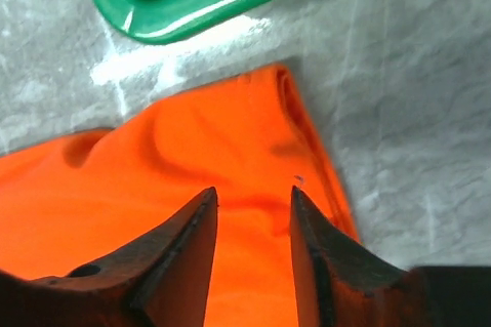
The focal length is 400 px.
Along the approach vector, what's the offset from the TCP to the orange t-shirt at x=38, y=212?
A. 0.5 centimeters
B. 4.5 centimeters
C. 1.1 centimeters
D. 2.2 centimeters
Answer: D
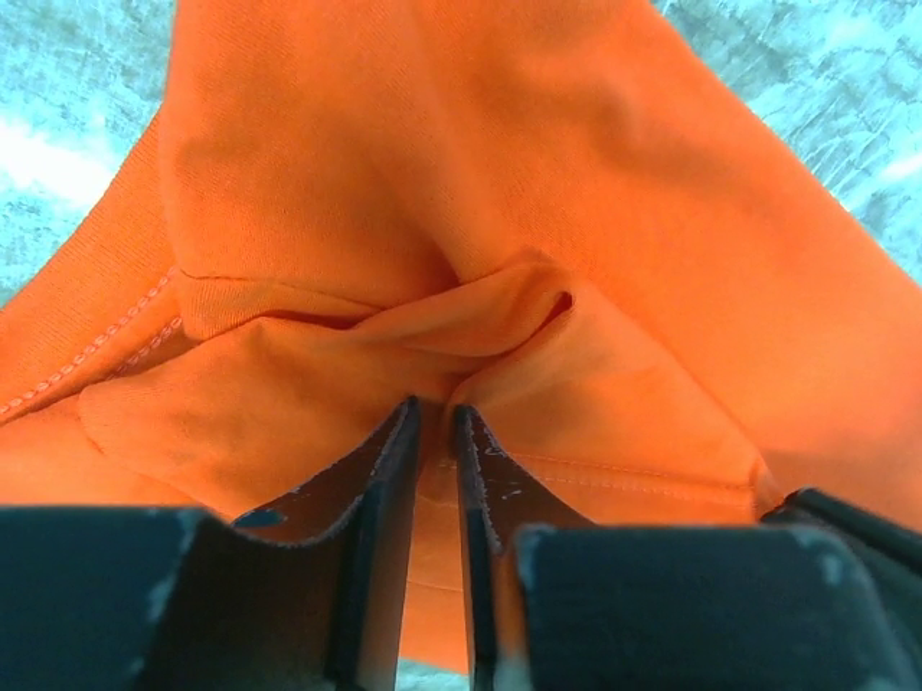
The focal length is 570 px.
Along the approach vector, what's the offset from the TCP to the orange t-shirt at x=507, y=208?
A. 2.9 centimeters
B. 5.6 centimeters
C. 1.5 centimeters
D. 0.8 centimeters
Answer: A
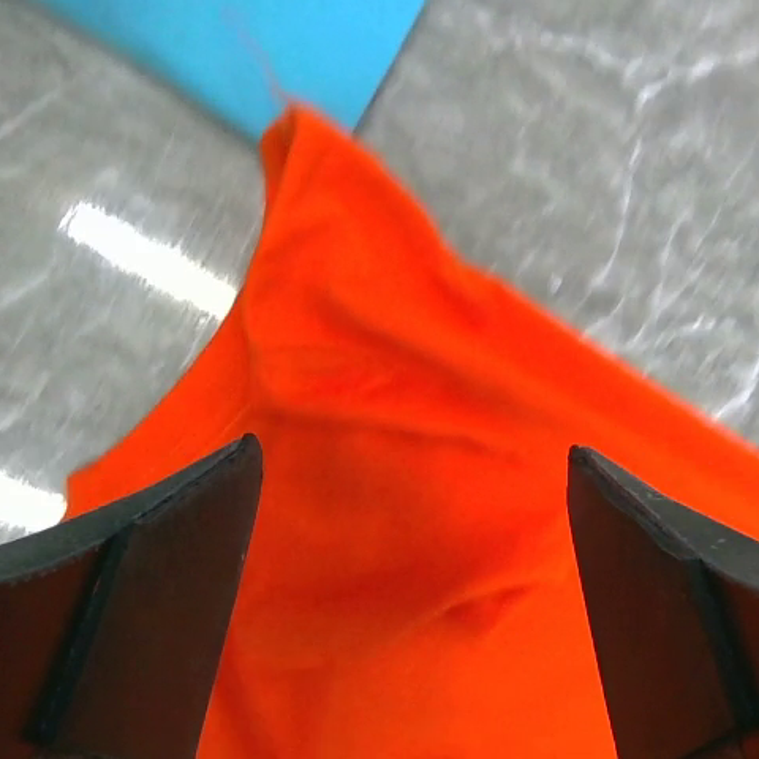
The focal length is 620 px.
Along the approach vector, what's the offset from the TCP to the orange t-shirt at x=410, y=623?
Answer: 1.6 centimeters
